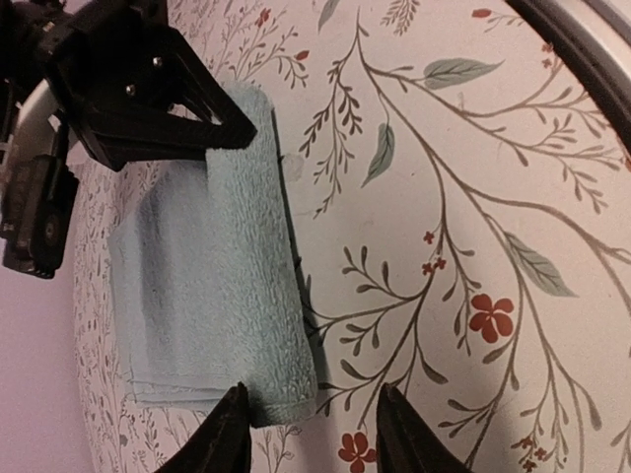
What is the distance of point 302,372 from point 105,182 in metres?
0.45

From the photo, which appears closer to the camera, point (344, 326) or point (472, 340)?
point (472, 340)

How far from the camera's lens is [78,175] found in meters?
0.64

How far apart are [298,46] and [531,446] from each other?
22.4 centimetres

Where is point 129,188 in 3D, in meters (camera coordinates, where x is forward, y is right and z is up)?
(0.341, -0.207, 0.049)

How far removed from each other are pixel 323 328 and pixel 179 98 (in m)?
0.15

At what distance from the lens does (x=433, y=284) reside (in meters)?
0.11

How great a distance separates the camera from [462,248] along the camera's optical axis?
10.6 centimetres

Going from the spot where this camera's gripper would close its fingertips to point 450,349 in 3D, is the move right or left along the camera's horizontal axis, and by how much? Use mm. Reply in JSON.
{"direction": "right", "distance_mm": 46}

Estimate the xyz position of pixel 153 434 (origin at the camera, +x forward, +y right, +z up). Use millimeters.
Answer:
(236, -140, -178)

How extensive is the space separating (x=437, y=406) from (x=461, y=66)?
0.13m

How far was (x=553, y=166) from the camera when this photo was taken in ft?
0.29

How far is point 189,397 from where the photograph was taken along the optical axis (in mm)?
194

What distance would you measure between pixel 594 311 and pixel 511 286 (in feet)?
0.10

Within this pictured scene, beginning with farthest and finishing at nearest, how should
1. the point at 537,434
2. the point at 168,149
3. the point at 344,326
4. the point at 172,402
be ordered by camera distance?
the point at 172,402, the point at 168,149, the point at 344,326, the point at 537,434

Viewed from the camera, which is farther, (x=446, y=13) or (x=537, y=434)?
(x=446, y=13)

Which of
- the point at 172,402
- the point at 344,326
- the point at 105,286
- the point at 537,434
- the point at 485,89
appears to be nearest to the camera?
the point at 537,434

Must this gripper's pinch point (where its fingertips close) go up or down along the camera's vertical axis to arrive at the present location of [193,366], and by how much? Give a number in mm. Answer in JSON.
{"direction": "down", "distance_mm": 31}

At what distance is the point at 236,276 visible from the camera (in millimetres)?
125

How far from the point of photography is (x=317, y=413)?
133 millimetres

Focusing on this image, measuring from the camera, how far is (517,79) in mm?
99

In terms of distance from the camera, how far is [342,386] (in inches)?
5.03

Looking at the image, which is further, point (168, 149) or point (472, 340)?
point (168, 149)

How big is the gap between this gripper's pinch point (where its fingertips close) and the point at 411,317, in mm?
46

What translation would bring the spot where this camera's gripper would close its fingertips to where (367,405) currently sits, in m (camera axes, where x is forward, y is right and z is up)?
(0.025, 0.021, -0.016)

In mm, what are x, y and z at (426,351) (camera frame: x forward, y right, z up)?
(108, 40, -42)

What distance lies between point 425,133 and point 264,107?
0.10 m
